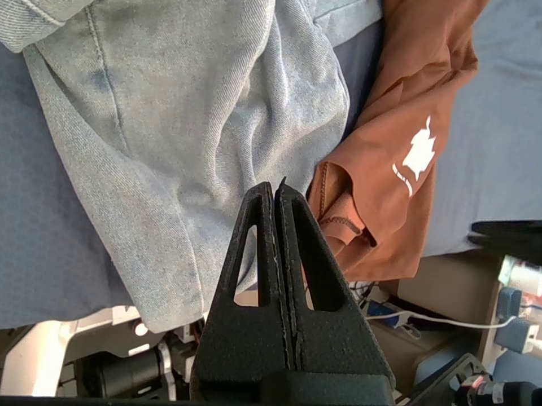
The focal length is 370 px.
The camera sees the surface at (198, 79) at a depth of 9.3 inches.
Between the surface at (82, 267) and the surface at (382, 299), the one closer to the camera is the surface at (82, 267).
The distance between the camera and the surface at (417, 357) comes out to 52.9 inches.
The direct distance between the surface at (82, 267) and the surface at (127, 179) works out to 3.3 inches.
Between the surface at (57, 301) and the surface at (127, 179), the one more in the foreground is the surface at (127, 179).
